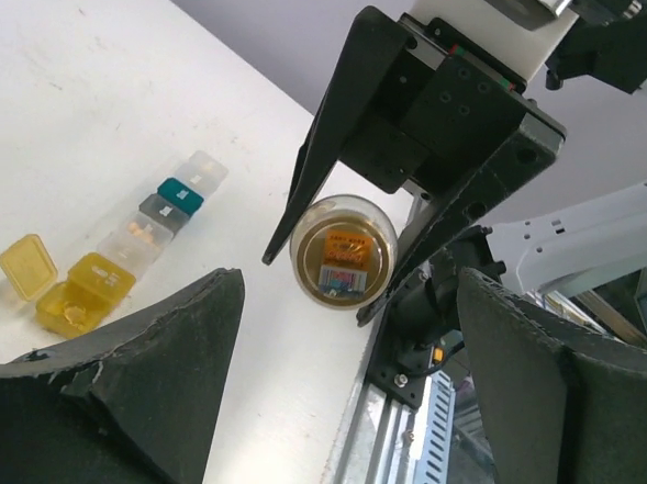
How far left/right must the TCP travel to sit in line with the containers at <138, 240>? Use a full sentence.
With respect to the gripper tips, the lateral displacement of the containers at <138, 240> is 17.5 cm left.

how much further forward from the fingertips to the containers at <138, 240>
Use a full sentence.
Measured along the approach axis, the fingertips are short of the containers at <138, 240> by 13.3 cm.

